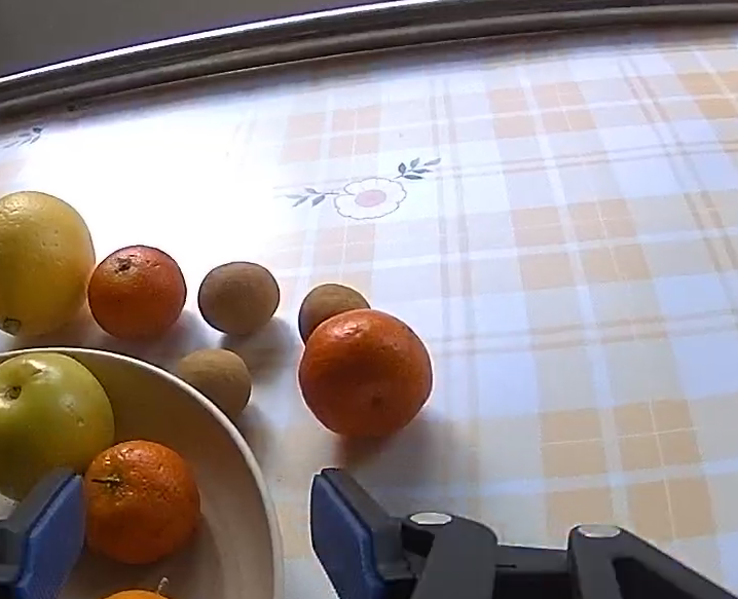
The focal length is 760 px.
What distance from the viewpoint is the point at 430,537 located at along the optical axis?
9.9 cm

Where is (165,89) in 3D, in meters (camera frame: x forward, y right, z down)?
(0.455, -0.123, -0.132)

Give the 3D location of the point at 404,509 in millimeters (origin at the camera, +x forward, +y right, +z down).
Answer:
(217, 12, 60)

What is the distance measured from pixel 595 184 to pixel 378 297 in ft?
0.358

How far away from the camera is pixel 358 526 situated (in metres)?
0.108

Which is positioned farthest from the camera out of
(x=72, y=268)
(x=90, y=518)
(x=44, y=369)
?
(x=72, y=268)

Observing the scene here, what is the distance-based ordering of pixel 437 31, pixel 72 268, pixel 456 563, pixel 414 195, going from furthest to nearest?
pixel 437 31, pixel 414 195, pixel 72 268, pixel 456 563

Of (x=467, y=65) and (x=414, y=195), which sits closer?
(x=414, y=195)

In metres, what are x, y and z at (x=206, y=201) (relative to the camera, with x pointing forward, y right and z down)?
(0.353, -0.076, -0.046)

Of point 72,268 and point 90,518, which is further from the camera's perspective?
point 72,268

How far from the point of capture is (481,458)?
0.225 m

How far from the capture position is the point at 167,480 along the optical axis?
7.86 inches

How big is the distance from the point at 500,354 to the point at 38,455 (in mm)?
151

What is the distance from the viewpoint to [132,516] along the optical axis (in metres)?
0.194

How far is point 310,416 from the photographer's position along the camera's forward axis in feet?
0.812

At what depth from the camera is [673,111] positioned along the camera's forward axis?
346 millimetres

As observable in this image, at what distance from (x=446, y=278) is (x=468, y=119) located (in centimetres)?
11.5

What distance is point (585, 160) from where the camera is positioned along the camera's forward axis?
32.8cm

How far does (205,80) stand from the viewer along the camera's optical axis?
1.491 ft

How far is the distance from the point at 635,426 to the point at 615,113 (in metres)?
0.183

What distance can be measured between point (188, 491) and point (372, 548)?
11.6 centimetres

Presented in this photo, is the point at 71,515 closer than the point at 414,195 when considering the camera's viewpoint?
Yes

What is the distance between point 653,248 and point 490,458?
112 millimetres
